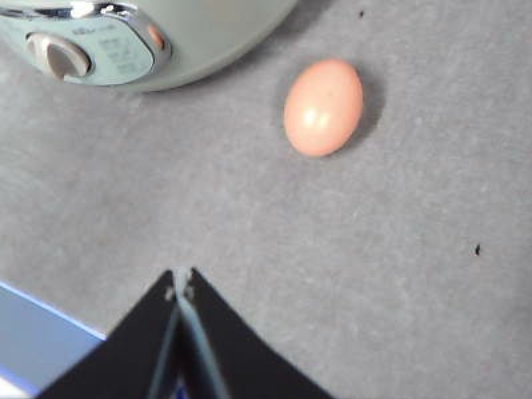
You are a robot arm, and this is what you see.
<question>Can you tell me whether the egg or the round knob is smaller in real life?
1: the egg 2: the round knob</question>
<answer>2</answer>
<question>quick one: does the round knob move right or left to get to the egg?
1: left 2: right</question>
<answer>2</answer>
